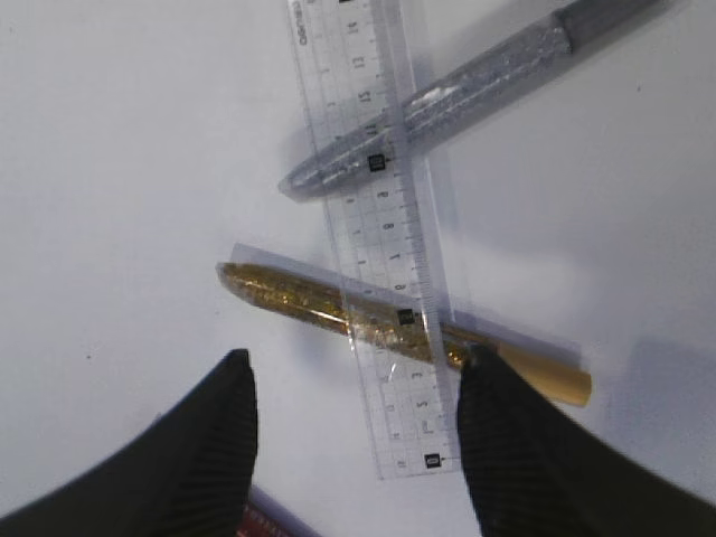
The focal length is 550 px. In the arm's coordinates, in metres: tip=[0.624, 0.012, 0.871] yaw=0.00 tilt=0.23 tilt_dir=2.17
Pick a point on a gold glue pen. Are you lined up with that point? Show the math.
Gold glue pen: pixel (303, 300)
Spot straight below the gripper: (378, 275)
Error right in the picture ≈ -0.024 m
Error up in the picture ≈ -0.007 m
Picture right, in the arm's axes = (cos(yaw), sin(yaw)) = (cos(0.00), sin(0.00)) = (1.000, 0.000)
Picture up, in the arm's axes = (-sin(yaw), cos(yaw)) = (0.000, 1.000)
Move = error right × picture right + error up × picture up = -0.024 × (1.000, 0.000) + (-0.007) × (0.000, 1.000) = (-0.024, -0.007) m
Goal = tip + move = (0.624, 0.012) + (-0.024, -0.007) = (0.600, 0.005) m
Distance to move = √((-0.024)² + (-0.007)²) = 0.025 m
Lined up (within 0.02 m)? 0.025 ≥ 0.02, so no
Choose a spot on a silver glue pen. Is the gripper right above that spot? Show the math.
Silver glue pen: pixel (470, 94)
Spot straight below the gripper: (378, 275)
Error right in the picture ≈ 0.028 m
Error up in the picture ≈ 0.060 m
Picture right, in the arm's axes = (cos(yaw), sin(yaw)) = (cos(0.00), sin(0.00)) = (1.000, 0.000)
Picture up, in the arm's axes = (-sin(yaw), cos(yaw)) = (0.000, 1.000)
Move = error right × picture right + error up × picture up = 0.028 × (1.000, 0.000) + 0.060 × (0.000, 1.000) = (0.028, 0.060) m
Goal = tip + move = (0.624, 0.012) + (0.028, 0.060) = (0.652, 0.072) m
Distance to move = √(0.028² + 0.060²) = 0.066 m
Lined up (within 0.02 m)? 0.066 ≥ 0.02, so no
